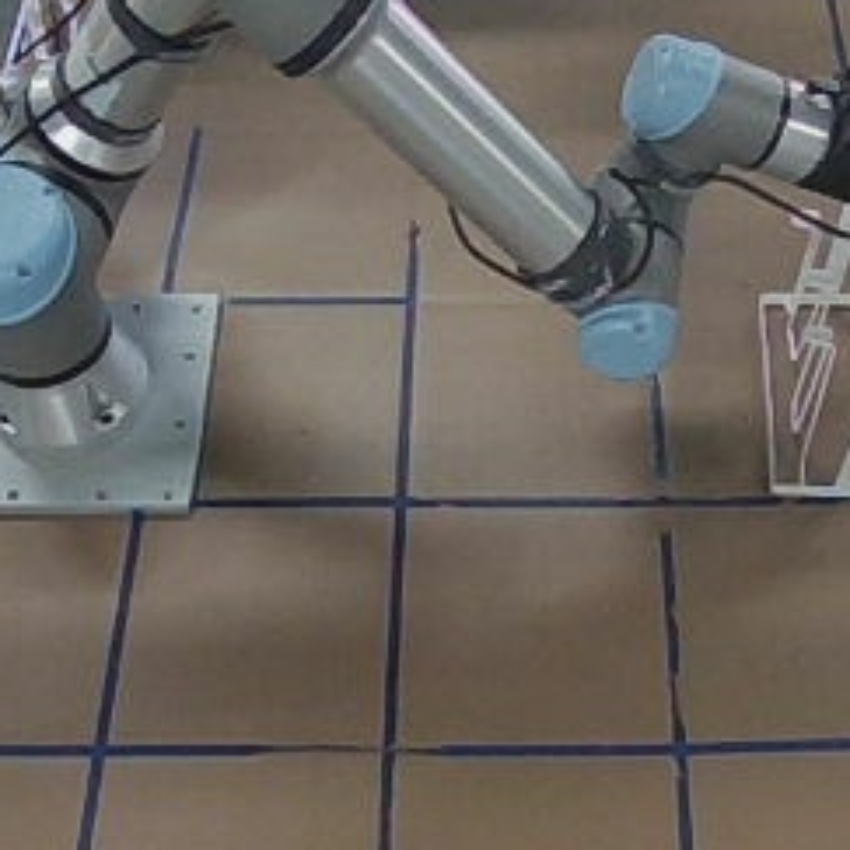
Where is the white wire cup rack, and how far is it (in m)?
(844, 379), 1.237 m
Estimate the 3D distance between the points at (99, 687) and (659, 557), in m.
0.495
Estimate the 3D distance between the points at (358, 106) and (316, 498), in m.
0.426
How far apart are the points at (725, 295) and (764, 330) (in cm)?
6.0
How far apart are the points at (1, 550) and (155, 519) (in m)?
0.136
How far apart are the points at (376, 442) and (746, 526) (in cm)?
35.4
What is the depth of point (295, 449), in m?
1.215
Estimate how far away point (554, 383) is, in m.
1.247
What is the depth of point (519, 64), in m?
1.466
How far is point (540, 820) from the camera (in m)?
1.032
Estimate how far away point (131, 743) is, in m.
1.067
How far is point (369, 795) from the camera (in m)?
1.042
